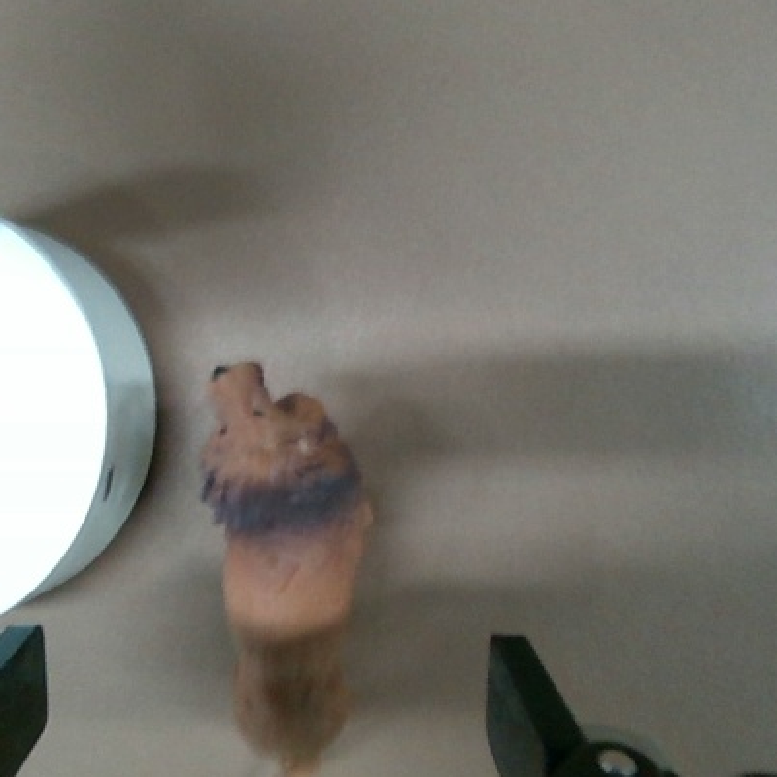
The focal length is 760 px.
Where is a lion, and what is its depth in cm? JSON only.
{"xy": [284, 490], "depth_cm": 14.2}
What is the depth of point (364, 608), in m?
0.21
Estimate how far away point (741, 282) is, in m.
0.20
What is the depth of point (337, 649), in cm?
17.7
